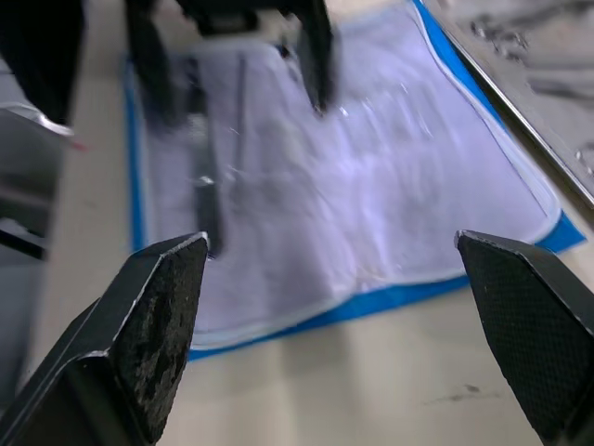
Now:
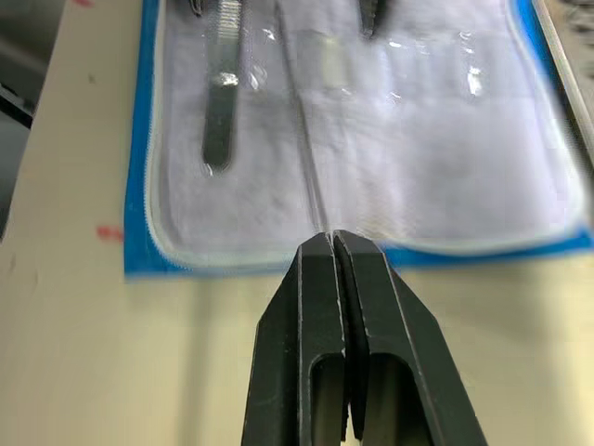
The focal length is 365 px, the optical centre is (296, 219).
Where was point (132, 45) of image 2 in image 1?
[125, 173]
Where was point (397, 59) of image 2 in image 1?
[350, 122]
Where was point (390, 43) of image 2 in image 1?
[341, 111]
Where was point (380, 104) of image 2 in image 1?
[344, 165]
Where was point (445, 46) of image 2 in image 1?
[389, 100]
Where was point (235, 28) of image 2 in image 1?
[205, 138]
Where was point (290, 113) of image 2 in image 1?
[266, 193]
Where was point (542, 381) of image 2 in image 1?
hidden
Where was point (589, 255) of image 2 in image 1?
[587, 249]
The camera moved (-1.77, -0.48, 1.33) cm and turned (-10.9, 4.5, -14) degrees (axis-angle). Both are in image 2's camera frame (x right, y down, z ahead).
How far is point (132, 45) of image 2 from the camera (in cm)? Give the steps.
Match in image 1: (125, 173)
Lens distortion: small
With the camera's turn undone = (125, 173) rotated by (10.9, -4.5, 14) degrees = (105, 48)
Parallax in x = 105 - 132 = -27 px
Pixels from centre = 105 - 296 = -191 px
Depth = (focal length × move right - pixels from centre × move ahead) / parallax = (365 × (-1.77) - (-191) × 1.33) / (-27) = (-646.05 - (-254.03)) / (-27) = -392.02 / (-27) = 14.5 cm
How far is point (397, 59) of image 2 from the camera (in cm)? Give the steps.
Match in image 1: (350, 122)
Lens distortion: small
With the camera's turn undone = (350, 122) rotated by (10.9, -4.5, 14) degrees = (356, 59)
Parallax in x = 356 - 397 = -41 px
Pixels from centre = 356 - 296 = 60 px
Depth = (focal length × move right - pixels from centre × move ahead) / parallax = (365 × (-1.77) - 60 × 1.33) / (-41) = (-646.05 - 79.8) / (-41) = -725.85 / (-41) = 17.7 cm
